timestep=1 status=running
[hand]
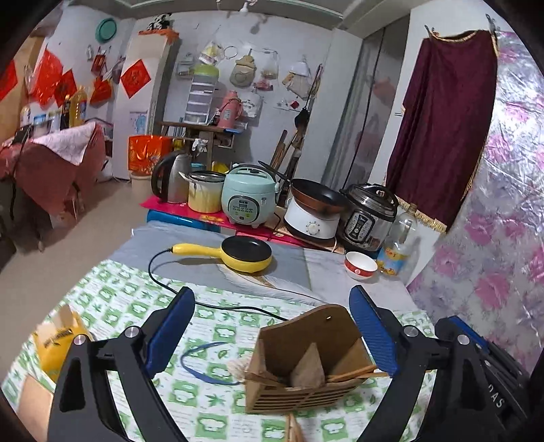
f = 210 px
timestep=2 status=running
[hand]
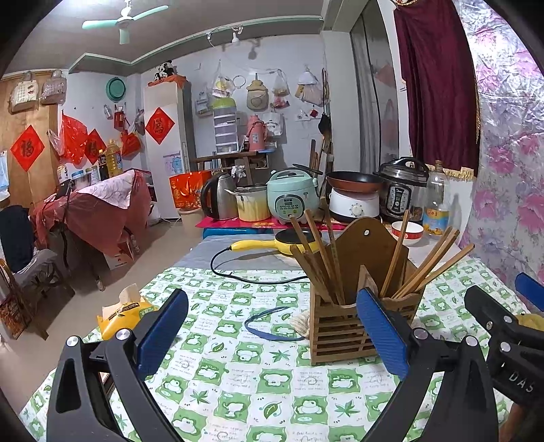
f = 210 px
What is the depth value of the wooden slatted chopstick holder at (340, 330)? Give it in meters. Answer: 0.230 m
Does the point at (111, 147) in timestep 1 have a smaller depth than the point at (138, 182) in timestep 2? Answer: no
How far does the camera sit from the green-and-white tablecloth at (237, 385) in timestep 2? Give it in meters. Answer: 0.225 m
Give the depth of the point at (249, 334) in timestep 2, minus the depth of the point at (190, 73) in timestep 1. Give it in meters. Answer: -1.329 m
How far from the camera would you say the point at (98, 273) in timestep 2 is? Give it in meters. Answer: 1.329 m
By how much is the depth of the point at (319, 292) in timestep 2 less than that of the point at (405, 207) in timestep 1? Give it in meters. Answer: 0.618 m
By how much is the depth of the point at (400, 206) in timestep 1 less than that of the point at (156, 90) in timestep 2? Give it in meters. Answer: 0.867 m
